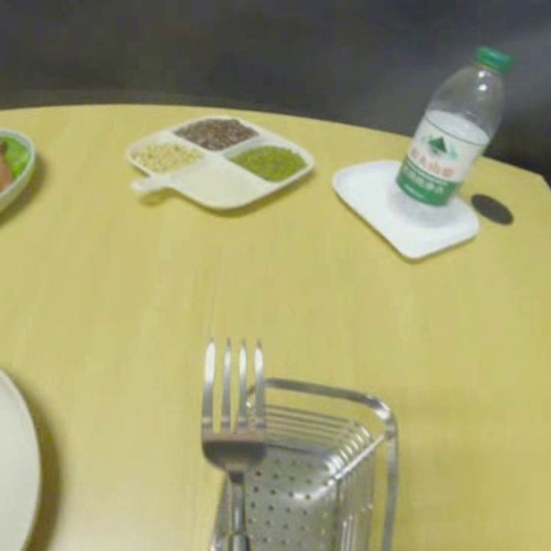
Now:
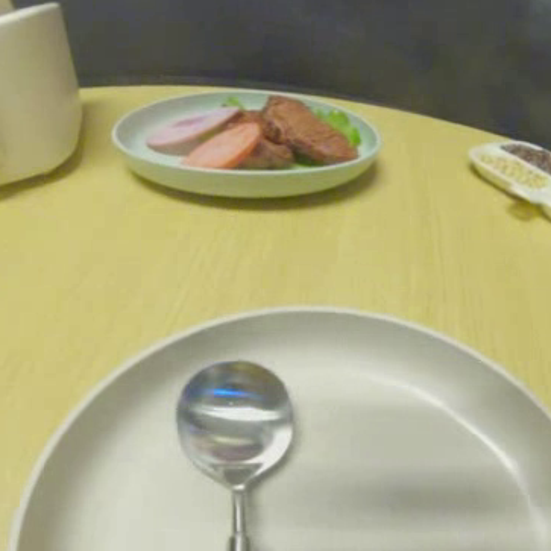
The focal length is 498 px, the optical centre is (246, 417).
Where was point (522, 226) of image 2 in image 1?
[152, 212]
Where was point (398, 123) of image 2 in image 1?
[88, 129]
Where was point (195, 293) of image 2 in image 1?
out of view
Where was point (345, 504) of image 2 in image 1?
out of view
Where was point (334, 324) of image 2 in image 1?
out of view
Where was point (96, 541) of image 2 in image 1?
out of view
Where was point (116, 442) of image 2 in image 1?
out of view
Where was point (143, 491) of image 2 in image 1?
out of view
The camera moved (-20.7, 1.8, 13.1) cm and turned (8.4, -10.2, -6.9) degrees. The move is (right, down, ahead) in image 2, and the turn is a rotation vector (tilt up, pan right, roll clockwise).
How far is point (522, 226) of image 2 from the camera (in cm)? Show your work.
Same point in image 1: (152, 212)
Lens distortion: too large to triangulate
Depth ≈ 32.0 cm
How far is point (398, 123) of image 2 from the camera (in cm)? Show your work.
Same point in image 1: (88, 129)
Lens distortion: too large to triangulate
Depth ≈ 43.3 cm
